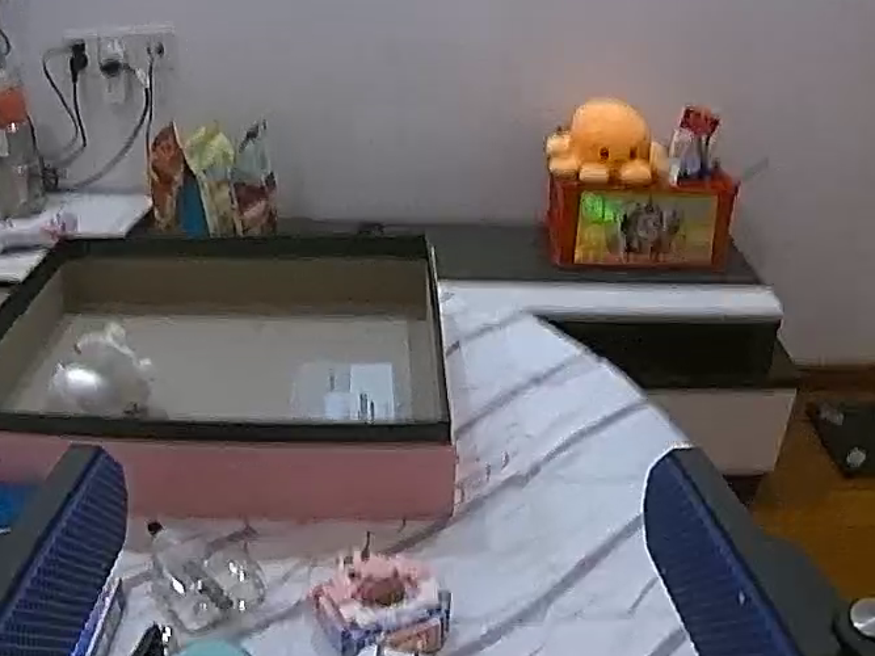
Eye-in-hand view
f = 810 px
The real-world width of the orange plush located at (604, 146) is close to 15.1 cm.
The orange plush located at (604, 146) is at a depth of 110.3 cm.
